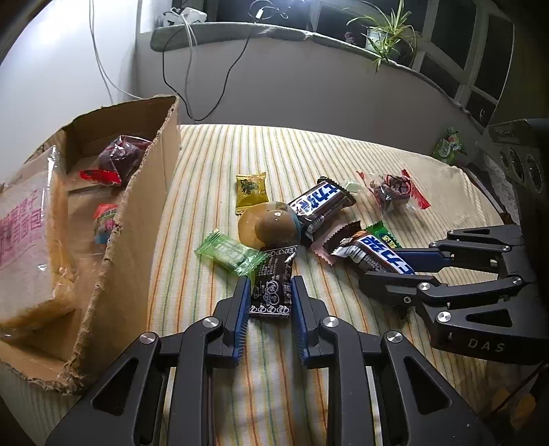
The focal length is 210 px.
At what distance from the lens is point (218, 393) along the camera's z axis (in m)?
0.08

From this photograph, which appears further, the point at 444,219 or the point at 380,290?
the point at 444,219

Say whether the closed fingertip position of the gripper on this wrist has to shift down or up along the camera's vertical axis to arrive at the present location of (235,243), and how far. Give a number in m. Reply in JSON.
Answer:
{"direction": "up", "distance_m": 0.024}

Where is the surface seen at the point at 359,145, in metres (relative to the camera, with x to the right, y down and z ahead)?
(0.142, -0.129, 0.295)

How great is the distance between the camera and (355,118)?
1.975 ft

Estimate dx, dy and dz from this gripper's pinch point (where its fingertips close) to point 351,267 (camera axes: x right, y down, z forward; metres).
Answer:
(0.062, -0.005, 0.018)

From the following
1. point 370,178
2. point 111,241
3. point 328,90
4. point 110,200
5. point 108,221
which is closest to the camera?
point 111,241

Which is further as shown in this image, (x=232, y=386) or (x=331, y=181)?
(x=331, y=181)

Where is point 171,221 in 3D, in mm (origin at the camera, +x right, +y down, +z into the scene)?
(-77, -4, 152)

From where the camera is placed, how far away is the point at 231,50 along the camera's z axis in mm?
401

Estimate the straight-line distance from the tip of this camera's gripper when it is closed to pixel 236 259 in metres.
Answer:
0.03

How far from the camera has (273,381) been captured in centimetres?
8.9

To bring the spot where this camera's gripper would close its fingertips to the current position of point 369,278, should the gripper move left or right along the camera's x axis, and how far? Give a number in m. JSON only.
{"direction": "right", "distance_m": 0.066}

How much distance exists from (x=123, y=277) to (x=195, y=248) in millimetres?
71

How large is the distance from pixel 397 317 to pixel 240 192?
16.0cm

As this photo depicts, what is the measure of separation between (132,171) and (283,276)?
17.7cm

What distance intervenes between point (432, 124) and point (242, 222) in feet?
3.15

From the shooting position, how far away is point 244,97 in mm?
518

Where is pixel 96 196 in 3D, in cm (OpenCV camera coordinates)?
(-16.7, -3.0, 15.1)

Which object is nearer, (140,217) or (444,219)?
(140,217)

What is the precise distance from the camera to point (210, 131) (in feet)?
0.84

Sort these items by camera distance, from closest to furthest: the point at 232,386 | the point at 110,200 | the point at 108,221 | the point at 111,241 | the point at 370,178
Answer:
the point at 111,241 → the point at 232,386 → the point at 108,221 → the point at 110,200 → the point at 370,178

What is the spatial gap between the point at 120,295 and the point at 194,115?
1.986 feet

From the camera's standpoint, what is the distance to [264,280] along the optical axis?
0.12m

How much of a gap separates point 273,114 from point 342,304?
0.59m

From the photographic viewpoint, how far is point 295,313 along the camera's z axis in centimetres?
9.5

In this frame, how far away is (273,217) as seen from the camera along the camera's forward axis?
142 mm
